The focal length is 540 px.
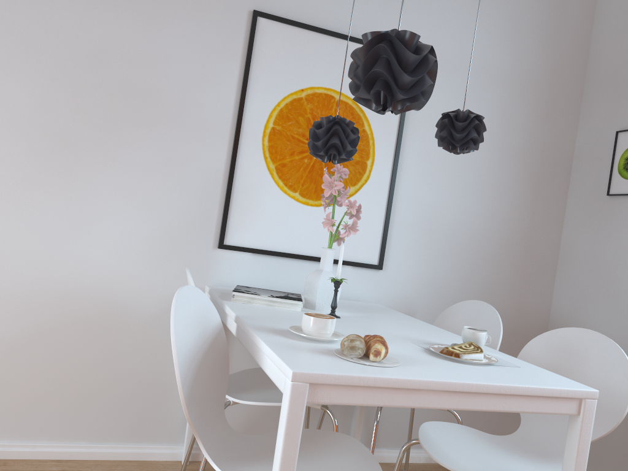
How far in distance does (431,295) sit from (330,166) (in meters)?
0.84

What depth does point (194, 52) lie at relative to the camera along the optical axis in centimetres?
231

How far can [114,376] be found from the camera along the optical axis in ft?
7.47

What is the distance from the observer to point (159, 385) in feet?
7.65

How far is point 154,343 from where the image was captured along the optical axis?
7.60ft

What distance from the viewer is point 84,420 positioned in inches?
88.4

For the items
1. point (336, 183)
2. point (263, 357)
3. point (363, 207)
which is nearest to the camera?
point (263, 357)

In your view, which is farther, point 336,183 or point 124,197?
point 124,197

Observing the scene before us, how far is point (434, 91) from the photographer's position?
8.77 ft

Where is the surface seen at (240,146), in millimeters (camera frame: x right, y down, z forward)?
(-250, -364, 2381)

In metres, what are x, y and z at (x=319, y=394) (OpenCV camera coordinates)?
(0.05, 0.35, 1.16)

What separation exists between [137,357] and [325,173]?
1.11m

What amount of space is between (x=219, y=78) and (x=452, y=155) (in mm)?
1210

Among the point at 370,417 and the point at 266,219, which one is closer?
the point at 266,219

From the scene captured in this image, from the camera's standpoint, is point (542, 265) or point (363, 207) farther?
point (542, 265)

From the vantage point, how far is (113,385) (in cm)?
227

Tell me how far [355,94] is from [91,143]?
43.4 inches

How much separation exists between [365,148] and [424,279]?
722 mm

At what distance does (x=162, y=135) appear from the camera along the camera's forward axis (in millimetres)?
2290

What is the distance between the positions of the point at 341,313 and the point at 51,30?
62.6 inches

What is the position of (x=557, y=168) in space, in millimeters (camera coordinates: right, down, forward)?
(1393, -325, 2918)

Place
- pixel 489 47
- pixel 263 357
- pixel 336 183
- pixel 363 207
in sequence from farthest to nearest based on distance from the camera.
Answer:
pixel 489 47, pixel 363 207, pixel 336 183, pixel 263 357

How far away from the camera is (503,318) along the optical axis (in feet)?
9.37
